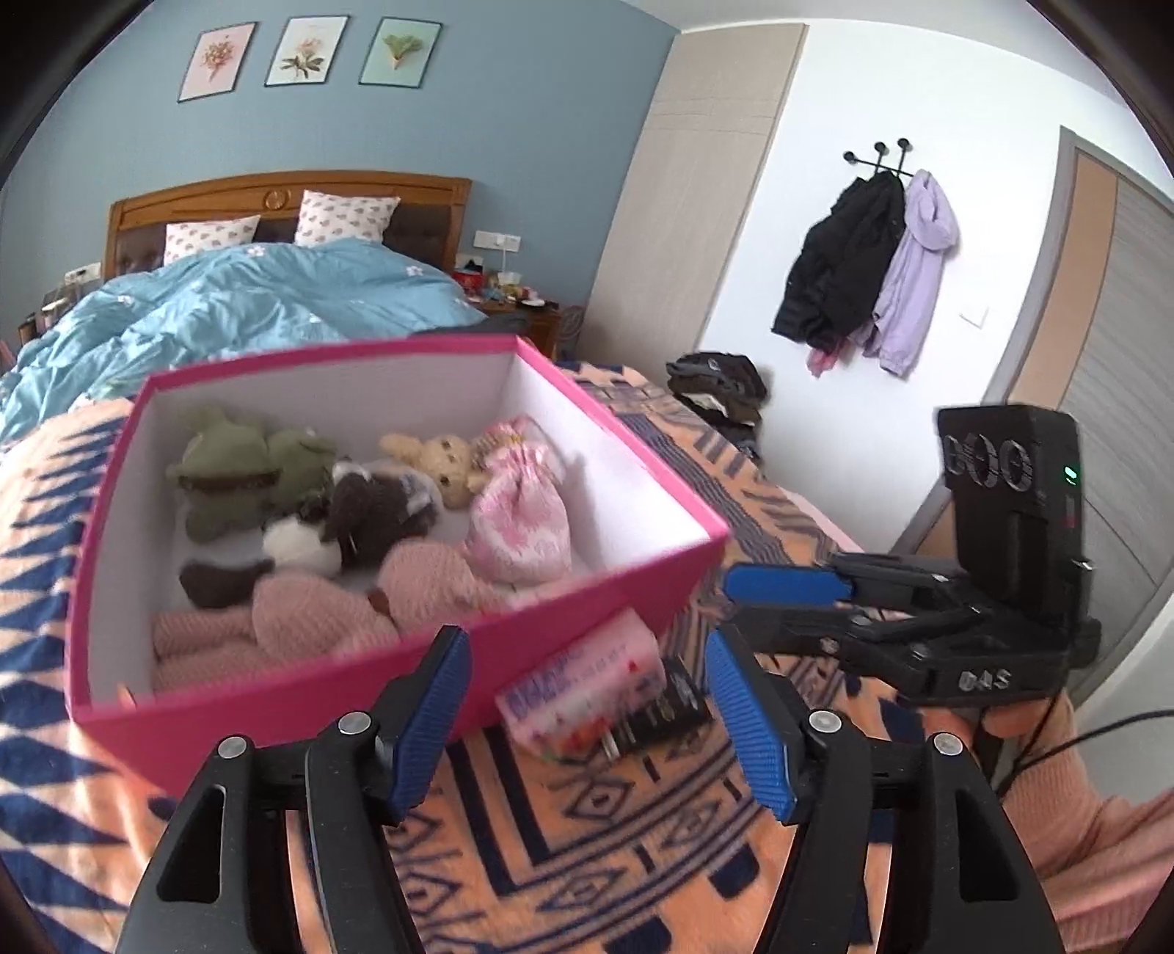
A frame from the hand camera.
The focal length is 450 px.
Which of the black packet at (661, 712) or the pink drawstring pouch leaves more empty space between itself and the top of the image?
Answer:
The black packet.
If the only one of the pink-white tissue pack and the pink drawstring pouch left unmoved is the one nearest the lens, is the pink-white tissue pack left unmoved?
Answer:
Yes.
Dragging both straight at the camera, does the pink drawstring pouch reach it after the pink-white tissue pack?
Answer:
Yes.
